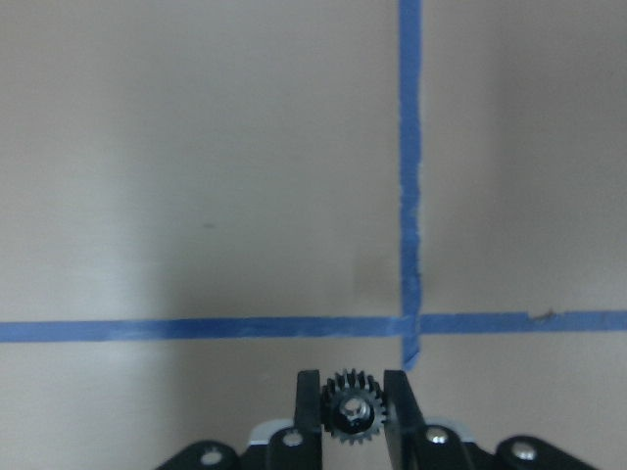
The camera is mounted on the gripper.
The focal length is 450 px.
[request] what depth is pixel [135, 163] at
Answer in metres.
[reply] 0.207 m
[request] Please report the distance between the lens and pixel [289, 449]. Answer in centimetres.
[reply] 10.9 cm
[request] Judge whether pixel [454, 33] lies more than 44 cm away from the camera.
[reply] no
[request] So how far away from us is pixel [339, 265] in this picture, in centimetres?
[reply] 21.1 cm
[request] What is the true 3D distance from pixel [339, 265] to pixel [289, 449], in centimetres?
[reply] 11.0 cm
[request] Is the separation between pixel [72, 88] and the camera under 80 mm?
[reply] no
